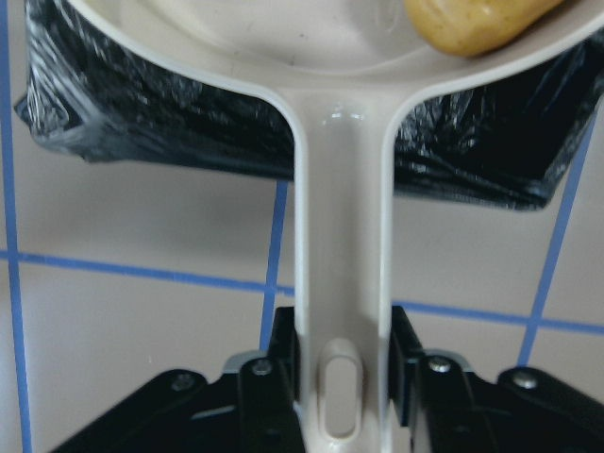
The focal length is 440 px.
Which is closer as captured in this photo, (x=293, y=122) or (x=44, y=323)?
(x=293, y=122)

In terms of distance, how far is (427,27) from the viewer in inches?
7.28

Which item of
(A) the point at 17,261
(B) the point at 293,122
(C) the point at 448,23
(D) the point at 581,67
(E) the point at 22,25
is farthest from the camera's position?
(A) the point at 17,261

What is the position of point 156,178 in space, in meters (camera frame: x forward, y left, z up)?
(0.371, 0.129, 0.039)

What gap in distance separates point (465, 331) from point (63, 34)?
0.375m

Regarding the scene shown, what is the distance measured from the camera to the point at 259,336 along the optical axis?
40.9cm

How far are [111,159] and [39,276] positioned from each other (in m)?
0.205

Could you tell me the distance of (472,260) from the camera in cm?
38.0

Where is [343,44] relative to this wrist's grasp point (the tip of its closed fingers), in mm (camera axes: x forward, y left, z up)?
(29, -3, 116)

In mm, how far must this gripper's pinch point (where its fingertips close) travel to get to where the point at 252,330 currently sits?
262

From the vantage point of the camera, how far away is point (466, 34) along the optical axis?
18.3cm

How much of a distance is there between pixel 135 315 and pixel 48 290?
3.20 inches

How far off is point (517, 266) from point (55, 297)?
41.4 cm

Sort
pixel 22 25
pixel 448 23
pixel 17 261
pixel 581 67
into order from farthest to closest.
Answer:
pixel 17 261
pixel 22 25
pixel 581 67
pixel 448 23

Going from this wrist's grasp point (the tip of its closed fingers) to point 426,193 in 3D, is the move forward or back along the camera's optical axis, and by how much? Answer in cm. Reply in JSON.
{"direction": "forward", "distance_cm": 10.4}

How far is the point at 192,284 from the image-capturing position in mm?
394

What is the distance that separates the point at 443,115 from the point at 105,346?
0.361 m

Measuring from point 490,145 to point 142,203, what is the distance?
276mm

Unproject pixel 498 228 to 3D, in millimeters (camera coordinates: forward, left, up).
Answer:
(372, -159, -3)

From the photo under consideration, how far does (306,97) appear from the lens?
0.150 meters

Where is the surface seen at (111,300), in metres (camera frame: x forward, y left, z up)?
(0.402, 0.181, -0.069)

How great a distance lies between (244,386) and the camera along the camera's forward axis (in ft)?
0.337

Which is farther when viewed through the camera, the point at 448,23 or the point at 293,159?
the point at 293,159

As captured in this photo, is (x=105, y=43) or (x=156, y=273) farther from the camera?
(x=156, y=273)

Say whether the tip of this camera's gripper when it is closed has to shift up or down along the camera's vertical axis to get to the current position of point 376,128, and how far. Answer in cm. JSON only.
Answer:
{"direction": "up", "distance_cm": 7.1}

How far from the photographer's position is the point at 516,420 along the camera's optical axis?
98mm

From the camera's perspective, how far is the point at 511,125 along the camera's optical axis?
25.1cm
